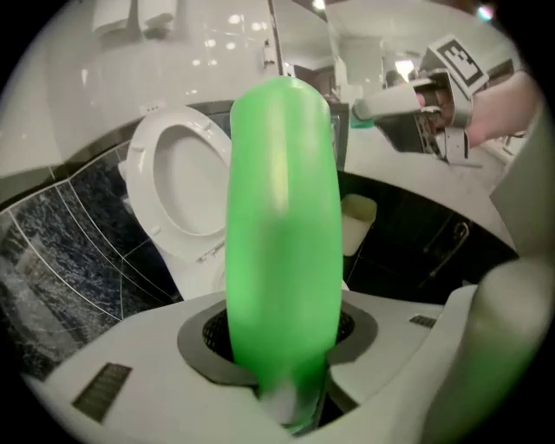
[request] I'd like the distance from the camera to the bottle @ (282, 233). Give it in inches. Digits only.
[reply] 1.9
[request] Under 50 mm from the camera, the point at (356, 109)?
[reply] Nope.
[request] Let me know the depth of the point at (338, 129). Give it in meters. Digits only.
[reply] 0.361
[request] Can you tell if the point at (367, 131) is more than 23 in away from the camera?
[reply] Nope.
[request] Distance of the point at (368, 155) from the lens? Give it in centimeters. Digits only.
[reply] 34.1
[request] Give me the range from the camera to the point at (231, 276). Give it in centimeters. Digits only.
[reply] 5.4
